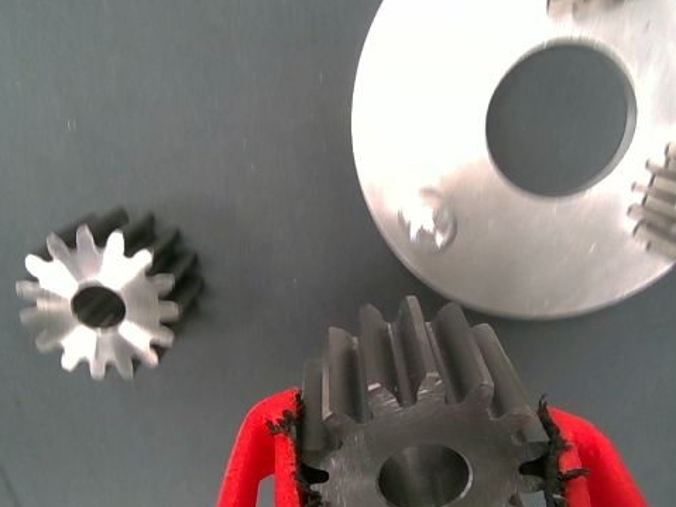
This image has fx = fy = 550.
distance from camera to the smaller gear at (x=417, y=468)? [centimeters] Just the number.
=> 9.1
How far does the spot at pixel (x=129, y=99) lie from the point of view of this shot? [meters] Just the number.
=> 0.186
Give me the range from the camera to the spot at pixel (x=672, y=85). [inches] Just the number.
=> 7.1
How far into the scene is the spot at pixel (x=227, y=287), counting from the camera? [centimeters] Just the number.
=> 20.6
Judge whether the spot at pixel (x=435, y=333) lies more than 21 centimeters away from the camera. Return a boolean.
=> false
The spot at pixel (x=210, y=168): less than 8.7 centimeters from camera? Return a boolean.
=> false
